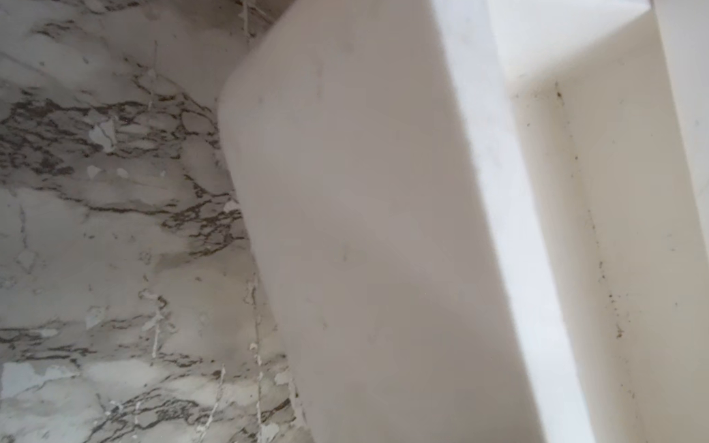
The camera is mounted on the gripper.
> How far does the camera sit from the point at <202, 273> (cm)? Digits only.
19.2
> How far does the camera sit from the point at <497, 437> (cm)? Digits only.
7.3
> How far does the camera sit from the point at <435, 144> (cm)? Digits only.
7.1
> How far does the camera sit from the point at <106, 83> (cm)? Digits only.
18.5
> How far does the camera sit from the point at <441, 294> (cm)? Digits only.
7.7
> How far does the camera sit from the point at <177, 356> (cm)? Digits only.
17.9
